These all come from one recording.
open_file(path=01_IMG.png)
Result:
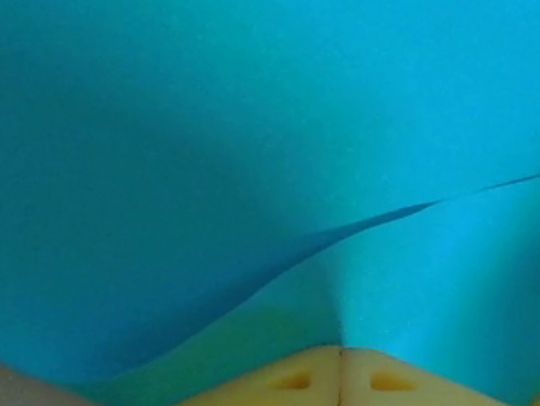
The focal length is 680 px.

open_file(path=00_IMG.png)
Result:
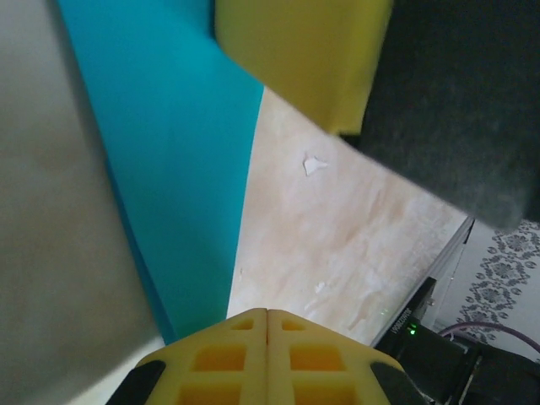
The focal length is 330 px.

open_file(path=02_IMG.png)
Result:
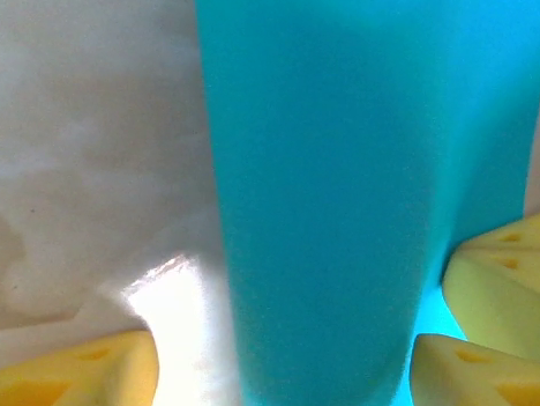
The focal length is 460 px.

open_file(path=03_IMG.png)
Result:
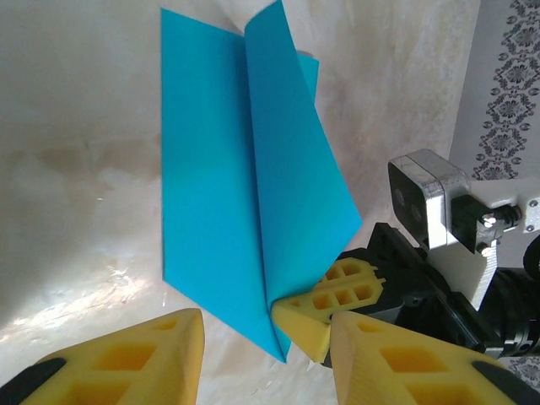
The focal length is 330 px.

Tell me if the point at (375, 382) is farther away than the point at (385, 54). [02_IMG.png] Yes.
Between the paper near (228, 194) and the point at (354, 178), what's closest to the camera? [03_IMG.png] paper near (228, 194)
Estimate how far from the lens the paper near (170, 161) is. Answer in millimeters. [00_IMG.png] 74
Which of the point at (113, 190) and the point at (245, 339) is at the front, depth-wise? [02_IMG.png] point at (113, 190)
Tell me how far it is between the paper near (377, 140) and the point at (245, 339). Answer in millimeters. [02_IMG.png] 53
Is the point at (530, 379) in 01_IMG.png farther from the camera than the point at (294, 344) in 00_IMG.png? Yes.
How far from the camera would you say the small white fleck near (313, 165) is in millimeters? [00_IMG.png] 120
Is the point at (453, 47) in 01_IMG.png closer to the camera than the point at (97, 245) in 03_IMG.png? Yes.
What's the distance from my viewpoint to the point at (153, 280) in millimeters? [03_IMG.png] 127
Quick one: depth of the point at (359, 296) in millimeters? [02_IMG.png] 105
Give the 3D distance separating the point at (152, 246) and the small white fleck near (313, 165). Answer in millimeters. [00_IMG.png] 66
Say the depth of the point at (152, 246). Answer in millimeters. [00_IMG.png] 78
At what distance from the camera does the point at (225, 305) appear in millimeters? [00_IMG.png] 107
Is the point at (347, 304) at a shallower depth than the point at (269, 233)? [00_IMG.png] No.
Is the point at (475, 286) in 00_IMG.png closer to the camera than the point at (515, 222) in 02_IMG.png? No.
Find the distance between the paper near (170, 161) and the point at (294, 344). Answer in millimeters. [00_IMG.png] 49
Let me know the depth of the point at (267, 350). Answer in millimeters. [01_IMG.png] 86
